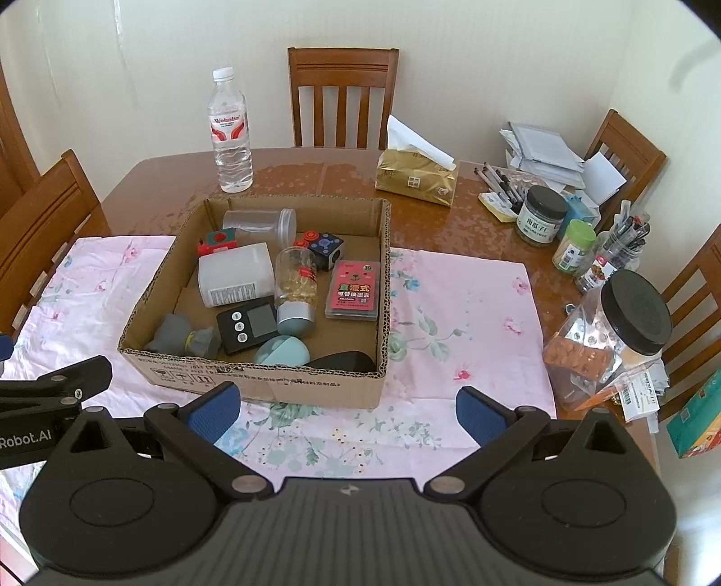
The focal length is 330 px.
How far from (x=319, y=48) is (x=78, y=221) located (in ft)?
3.045

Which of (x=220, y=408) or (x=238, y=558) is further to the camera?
(x=220, y=408)

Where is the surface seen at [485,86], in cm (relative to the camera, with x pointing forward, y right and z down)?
(98.5, 51.4, -83.5)

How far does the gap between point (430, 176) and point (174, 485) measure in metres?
0.525

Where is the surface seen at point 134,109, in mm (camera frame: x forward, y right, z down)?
(1062, -946, -878)

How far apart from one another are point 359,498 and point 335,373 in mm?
207

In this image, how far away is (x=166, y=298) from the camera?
1.123 ft

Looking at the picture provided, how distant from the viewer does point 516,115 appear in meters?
1.055

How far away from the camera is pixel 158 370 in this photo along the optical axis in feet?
0.919

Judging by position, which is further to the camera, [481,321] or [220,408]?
[481,321]

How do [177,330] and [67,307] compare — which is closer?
[177,330]

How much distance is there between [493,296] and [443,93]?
1.024 metres

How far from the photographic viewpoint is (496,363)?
34.8 centimetres

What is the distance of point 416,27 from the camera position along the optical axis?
0.839 m

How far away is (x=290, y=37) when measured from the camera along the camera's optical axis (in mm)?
889

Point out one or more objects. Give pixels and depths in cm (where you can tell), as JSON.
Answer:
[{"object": "red card case", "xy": [354, 293], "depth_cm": 36.2}, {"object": "cardboard box", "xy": [271, 383], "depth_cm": 27.6}, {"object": "grey pouch", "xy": [185, 338], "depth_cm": 30.2}, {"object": "water bottle", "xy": [230, 131]}, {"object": "white bottle", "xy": [237, 275], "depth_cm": 33.8}, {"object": "gold tissue pack", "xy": [416, 177], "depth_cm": 49.7}]

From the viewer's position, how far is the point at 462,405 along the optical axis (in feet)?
0.411

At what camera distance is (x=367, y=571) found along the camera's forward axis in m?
0.036
